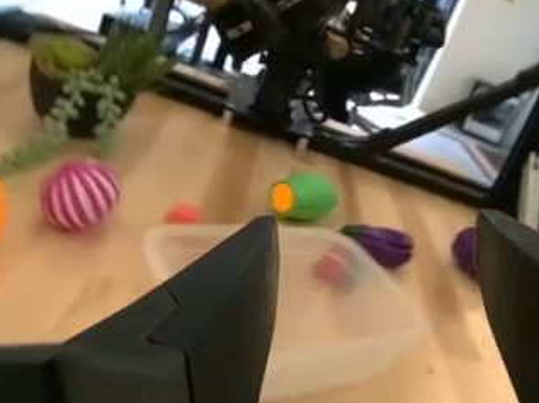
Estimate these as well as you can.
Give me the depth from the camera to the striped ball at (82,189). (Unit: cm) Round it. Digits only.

38

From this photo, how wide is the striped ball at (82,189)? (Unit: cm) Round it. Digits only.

5

